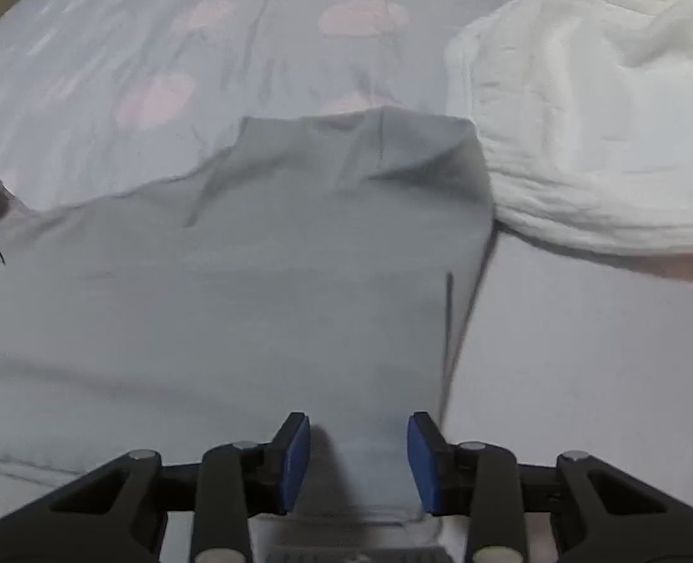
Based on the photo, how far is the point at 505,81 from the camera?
215 millimetres

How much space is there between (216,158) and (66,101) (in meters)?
0.256

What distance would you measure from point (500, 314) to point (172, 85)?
311mm

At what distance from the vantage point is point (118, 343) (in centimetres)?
20.6

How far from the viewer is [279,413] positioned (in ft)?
0.562

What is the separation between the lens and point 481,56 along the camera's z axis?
234 mm

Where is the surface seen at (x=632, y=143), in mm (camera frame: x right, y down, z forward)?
(136, -68, 188)

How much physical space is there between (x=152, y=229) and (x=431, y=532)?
21.2 cm

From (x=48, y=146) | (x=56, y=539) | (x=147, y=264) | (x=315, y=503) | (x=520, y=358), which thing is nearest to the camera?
(x=56, y=539)

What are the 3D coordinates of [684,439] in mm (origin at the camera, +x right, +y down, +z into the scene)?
(130, 59, 138)

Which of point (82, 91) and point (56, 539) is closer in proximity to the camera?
point (56, 539)

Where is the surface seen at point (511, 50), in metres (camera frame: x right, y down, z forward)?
(0.089, -0.127, 0.223)

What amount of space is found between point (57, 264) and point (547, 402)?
283mm

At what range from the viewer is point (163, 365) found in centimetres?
19.3

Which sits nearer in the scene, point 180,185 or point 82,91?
point 180,185

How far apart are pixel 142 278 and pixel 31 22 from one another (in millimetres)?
882

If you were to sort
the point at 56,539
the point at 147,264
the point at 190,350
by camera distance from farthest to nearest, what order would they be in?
the point at 147,264
the point at 190,350
the point at 56,539

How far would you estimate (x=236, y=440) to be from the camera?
0.554ft

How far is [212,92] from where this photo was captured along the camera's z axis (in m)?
0.319

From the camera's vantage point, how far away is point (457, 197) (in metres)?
0.195

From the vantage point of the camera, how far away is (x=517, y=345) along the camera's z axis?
175 millimetres

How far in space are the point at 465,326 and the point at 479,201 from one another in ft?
0.177

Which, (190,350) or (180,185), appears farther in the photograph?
(180,185)
